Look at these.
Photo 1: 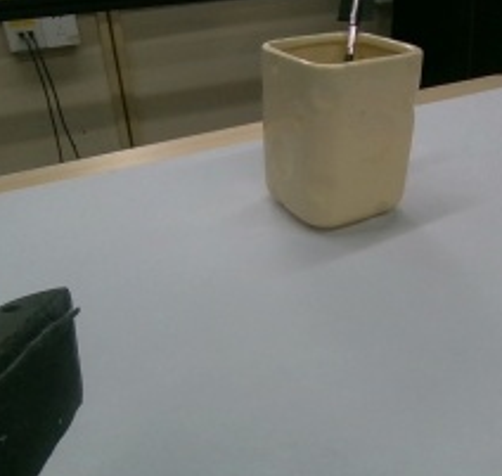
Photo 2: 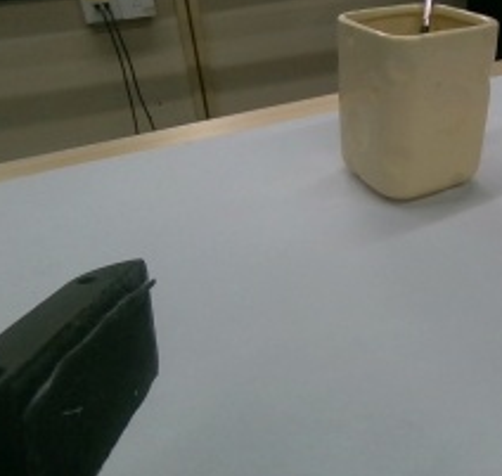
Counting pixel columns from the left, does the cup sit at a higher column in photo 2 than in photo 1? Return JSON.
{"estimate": "yes"}

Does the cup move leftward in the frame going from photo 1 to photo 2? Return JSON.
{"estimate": "no"}

